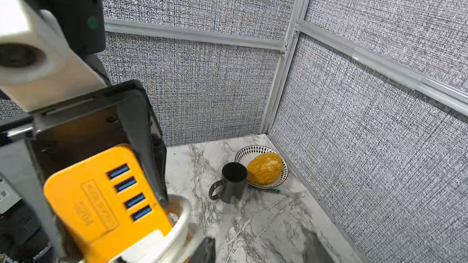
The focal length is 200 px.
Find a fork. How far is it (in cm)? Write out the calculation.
Pixel: (301, 194)
Edges: (257, 190), (306, 195)
Size in pixels = √((306 - 257)² + (195 - 190)²) = 49 px
Real size ≈ 18.6 cm
Distance from the camera = focal length · real size / size in pixels = 200 · 18.6 / 49 = 75.9 cm
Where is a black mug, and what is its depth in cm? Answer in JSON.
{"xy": [234, 171], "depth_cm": 65.2}
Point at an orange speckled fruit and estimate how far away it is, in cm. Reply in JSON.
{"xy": [264, 167], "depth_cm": 70.8}
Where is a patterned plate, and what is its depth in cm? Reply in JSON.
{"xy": [250, 151], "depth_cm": 83.2}
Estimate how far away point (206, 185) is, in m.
0.683
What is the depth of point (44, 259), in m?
0.425
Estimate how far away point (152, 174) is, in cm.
13.6
